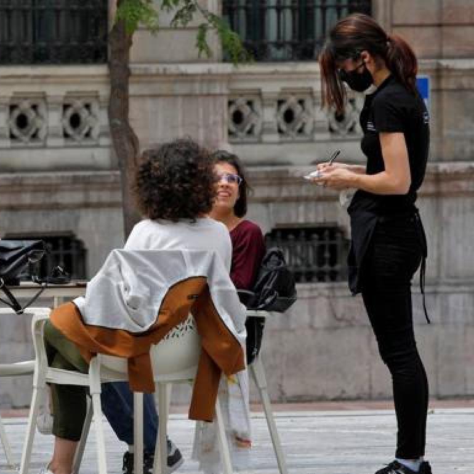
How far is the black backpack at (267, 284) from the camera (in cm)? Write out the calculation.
Opposite edges: (272, 247), (272, 312)
True size ≈ 28.6 cm
Apparent size = 312 - 247 = 65 px
Focal length ≈ 4400 px
Distance from the camera = focal length * true size / apparent size = 4400 * 28.6 / 65 = 1936.0 cm
